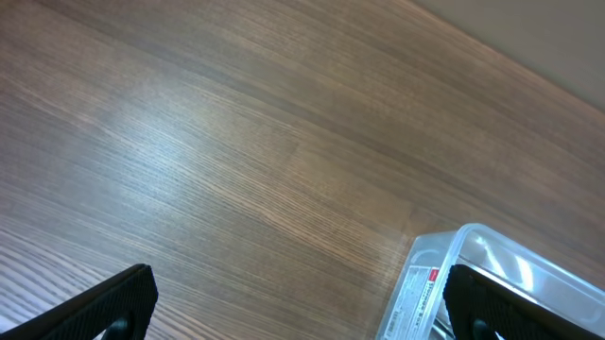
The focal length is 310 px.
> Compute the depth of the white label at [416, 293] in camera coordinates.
0.301 meters.
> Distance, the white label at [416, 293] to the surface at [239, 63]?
0.328 meters.
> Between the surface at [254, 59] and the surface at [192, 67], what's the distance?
0.076 meters.
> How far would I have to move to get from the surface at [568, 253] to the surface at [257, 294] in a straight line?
0.412 meters.
